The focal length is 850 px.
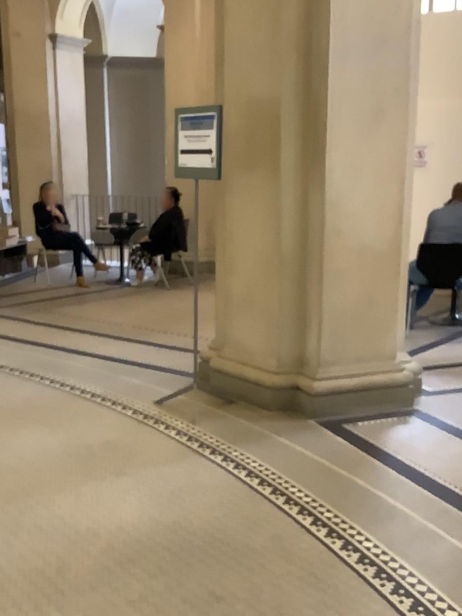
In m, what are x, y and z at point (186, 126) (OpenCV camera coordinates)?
(-0.26, -1.05, 4.97)

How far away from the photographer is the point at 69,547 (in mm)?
3337

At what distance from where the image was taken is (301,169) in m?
5.05

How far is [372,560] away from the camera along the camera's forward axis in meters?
3.27

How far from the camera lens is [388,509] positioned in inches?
148

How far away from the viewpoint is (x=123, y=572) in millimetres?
3150

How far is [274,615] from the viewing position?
2.86 meters

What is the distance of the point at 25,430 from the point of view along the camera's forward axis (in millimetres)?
4738

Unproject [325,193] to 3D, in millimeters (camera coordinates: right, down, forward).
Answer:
(534, -651, 4915)

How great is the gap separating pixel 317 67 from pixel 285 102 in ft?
0.90

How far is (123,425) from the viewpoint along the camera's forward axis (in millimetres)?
4835

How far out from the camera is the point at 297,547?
3.37 m

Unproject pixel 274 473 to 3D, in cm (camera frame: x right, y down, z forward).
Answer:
(21, 82, 417)
